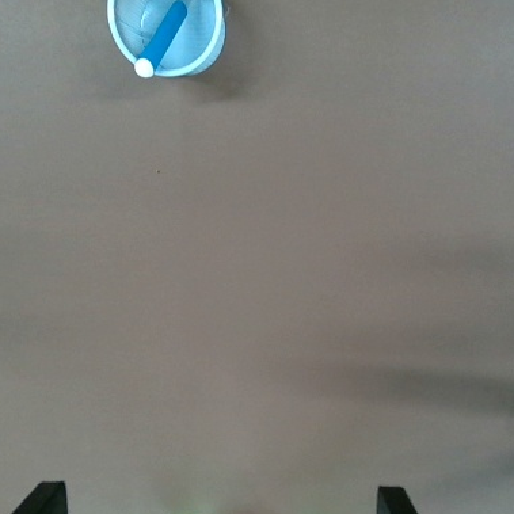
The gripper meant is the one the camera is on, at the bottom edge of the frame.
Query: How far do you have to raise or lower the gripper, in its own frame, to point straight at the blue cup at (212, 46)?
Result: 23.6 centimeters up
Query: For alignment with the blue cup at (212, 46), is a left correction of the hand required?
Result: yes
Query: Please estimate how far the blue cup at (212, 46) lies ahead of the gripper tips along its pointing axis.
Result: 28.2 centimeters
